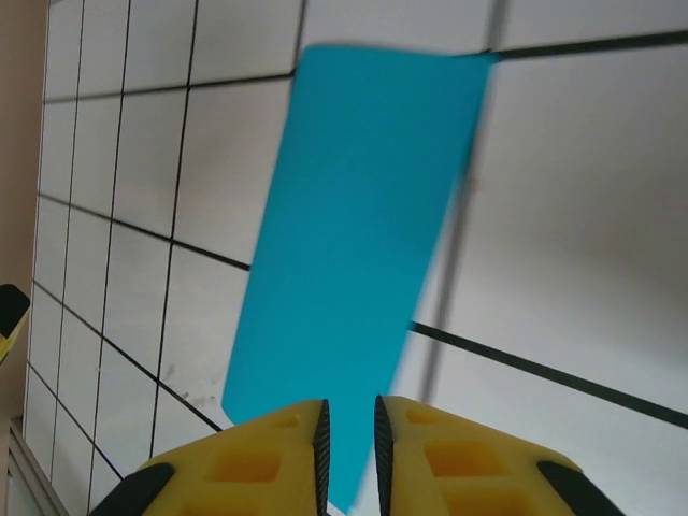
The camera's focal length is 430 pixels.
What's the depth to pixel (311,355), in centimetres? I'd say 20 cm.
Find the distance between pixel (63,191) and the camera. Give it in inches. 17 in, roughly.
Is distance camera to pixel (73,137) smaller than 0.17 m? no
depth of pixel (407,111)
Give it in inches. 7 in.
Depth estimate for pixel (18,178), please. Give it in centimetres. 48 cm from the camera.
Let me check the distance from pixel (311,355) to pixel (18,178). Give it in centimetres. 48 cm
